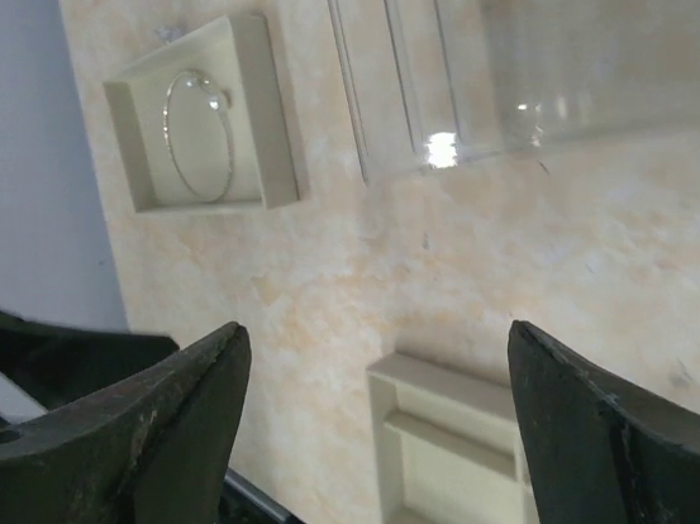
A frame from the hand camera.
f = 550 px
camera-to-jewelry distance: 447 mm
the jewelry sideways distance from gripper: left 156 mm
